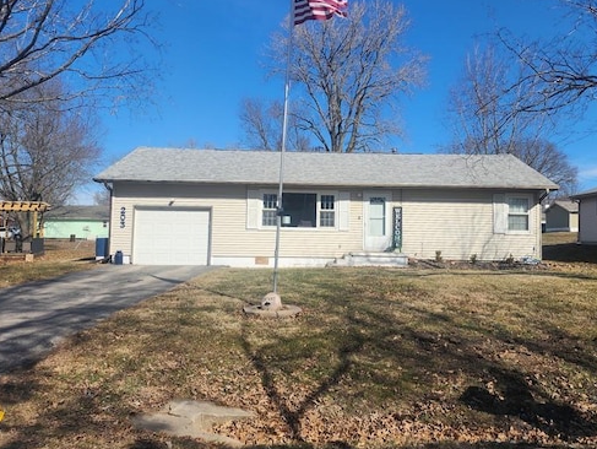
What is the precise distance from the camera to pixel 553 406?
199 inches

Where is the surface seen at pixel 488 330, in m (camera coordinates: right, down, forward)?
(2.64, 1.47, 7.15)

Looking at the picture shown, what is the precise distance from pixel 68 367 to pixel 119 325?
1784 mm

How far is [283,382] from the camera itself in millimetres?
5543

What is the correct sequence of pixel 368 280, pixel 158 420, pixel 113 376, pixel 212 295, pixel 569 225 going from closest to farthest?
pixel 158 420, pixel 113 376, pixel 212 295, pixel 368 280, pixel 569 225

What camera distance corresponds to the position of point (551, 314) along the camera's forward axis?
8097 mm

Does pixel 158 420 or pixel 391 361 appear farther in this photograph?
pixel 391 361

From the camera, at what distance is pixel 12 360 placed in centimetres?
602

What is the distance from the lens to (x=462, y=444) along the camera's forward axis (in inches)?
169

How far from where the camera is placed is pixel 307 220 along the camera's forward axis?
17.7 meters

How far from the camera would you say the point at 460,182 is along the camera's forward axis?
17.6 meters

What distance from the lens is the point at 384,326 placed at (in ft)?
24.2

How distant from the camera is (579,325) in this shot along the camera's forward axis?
745 cm

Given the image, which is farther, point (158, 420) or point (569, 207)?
point (569, 207)

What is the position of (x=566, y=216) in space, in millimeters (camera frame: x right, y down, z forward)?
(29876, -880, 56667)

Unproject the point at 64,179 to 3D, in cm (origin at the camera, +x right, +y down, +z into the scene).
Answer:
(-1449, -279, 3307)

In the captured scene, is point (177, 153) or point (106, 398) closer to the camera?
point (106, 398)

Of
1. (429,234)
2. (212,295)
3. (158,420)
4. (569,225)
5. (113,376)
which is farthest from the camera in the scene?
(569,225)

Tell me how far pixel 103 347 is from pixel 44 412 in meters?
1.81

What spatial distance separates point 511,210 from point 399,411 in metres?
14.5

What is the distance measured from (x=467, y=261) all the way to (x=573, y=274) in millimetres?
3905

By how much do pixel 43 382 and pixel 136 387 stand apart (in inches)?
36.0

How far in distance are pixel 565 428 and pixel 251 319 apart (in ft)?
14.7
